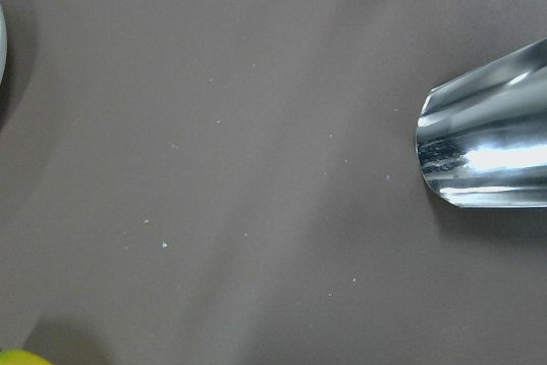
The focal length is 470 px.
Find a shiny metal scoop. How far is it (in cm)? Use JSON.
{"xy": [544, 126], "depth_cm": 26.8}
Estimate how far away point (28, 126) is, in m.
0.327
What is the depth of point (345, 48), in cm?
31.5
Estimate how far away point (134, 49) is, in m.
0.333
